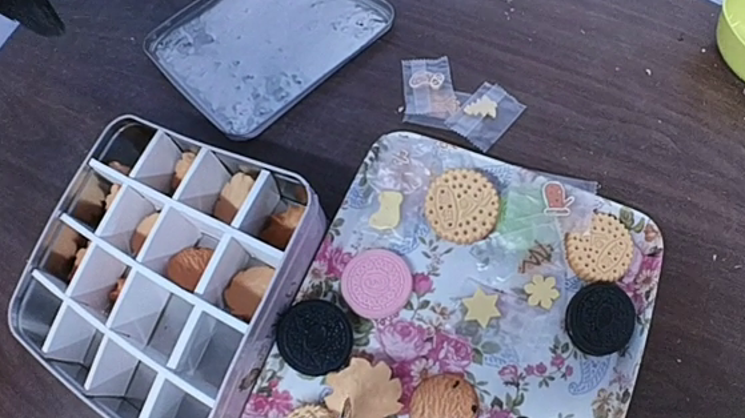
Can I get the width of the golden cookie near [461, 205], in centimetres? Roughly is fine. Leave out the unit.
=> 5
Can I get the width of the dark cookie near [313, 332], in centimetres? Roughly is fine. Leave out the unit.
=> 4
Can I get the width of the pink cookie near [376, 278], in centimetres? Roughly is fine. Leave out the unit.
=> 4
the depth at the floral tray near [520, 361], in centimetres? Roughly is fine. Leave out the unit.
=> 26
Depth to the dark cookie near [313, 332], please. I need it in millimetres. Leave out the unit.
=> 253
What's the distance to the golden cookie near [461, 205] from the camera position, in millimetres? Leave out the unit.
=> 283
